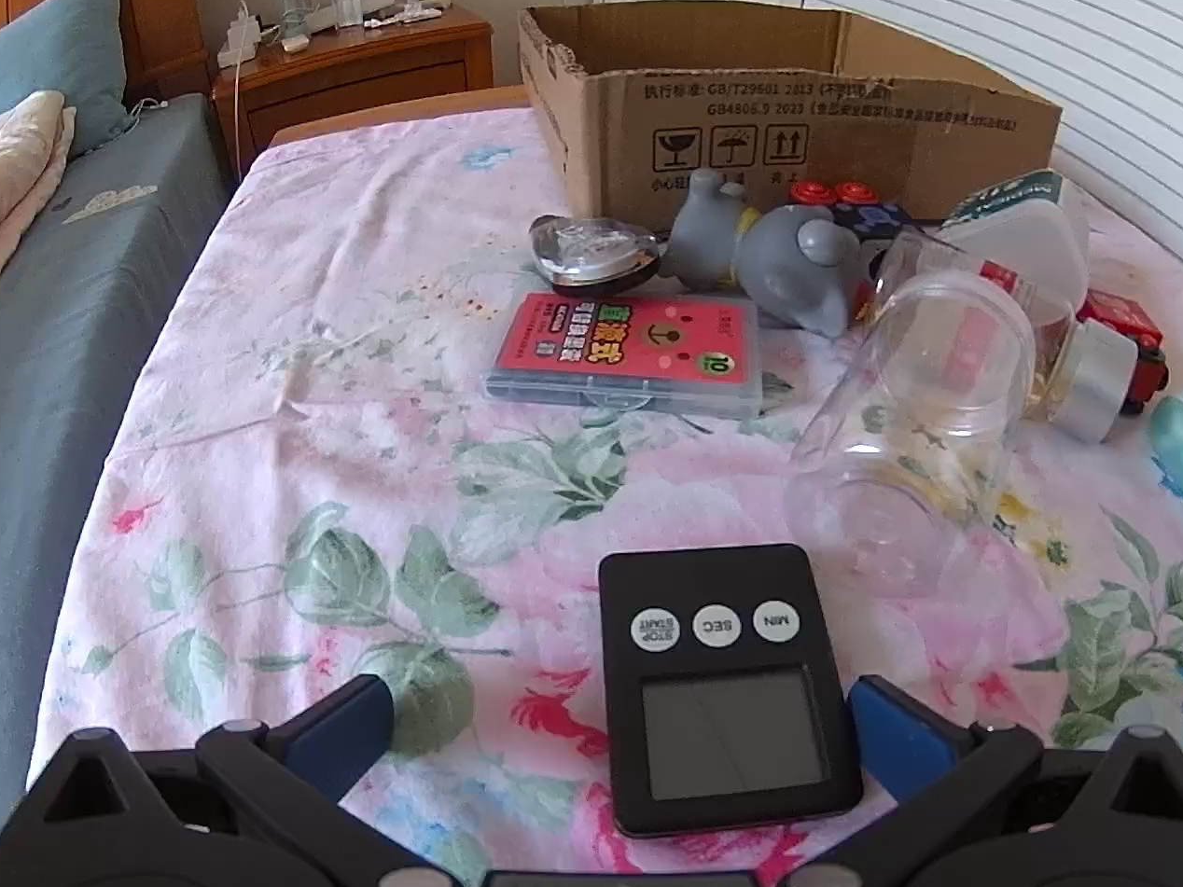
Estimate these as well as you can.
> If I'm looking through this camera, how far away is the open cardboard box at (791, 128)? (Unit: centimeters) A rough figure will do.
Somewhere near 25 cm.
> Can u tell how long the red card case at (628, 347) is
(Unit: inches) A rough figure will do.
I'd say 3 in.
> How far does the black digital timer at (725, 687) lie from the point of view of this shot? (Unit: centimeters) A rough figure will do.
It's 15 cm away.
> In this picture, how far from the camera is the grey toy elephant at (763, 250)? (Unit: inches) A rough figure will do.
Somewhere near 8 in.
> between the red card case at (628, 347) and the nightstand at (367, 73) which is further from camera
That's the nightstand.
